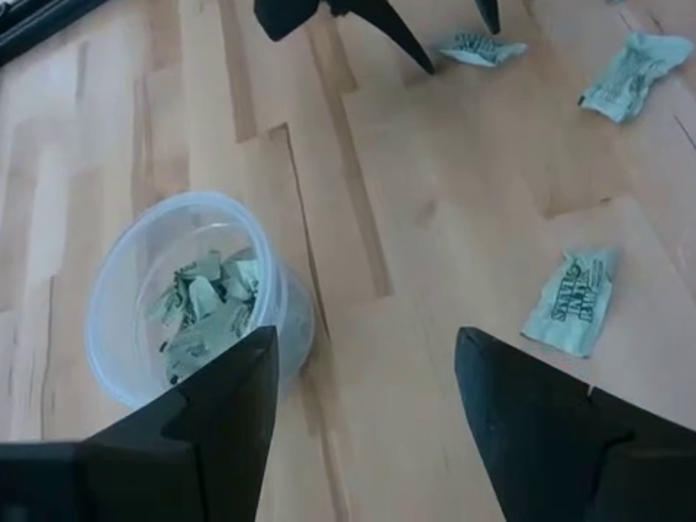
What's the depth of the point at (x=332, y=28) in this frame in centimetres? The point at (x=332, y=28) has a depth from the camera of 36.2 centimeters.
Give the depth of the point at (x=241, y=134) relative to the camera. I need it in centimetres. The distance from the camera to the point at (x=241, y=134) is 35.7 centimeters.
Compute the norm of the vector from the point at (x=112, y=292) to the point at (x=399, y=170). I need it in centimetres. The point at (x=112, y=292) and the point at (x=399, y=170) sit about 18.1 centimeters from each other.
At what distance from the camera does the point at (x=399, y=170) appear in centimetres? The depth of the point at (x=399, y=170) is 29.5 centimeters.
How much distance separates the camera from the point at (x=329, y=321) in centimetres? In camera coordinates, the point at (x=329, y=321) has a depth of 27.5 centimeters.
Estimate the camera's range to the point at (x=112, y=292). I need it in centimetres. The camera is separated from the point at (x=112, y=292) by 24.1 centimeters.
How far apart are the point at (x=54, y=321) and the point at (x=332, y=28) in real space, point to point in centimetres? In the real scene, the point at (x=54, y=321) and the point at (x=332, y=28) are separated by 31.6 centimeters, point to point.
